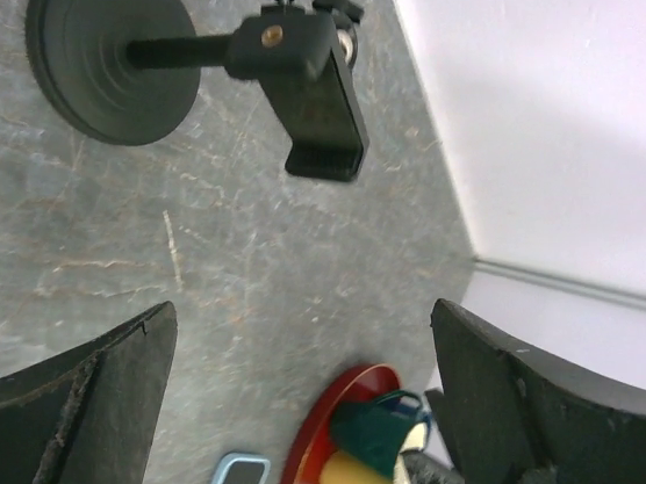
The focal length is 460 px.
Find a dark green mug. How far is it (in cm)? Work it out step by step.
Pixel: (370, 431)
Opposite edges: (356, 458), (391, 392)
Span in the image = sqrt((391 - 356)^2 + (458 - 392)^2) = 75 px
Actual span ≈ 10.2 cm
Depth = focal length * actual span / span in the image = 460 * 10.2 / 75 = 62.6 cm
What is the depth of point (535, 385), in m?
0.082
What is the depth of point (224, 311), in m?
0.421
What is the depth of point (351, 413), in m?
0.605
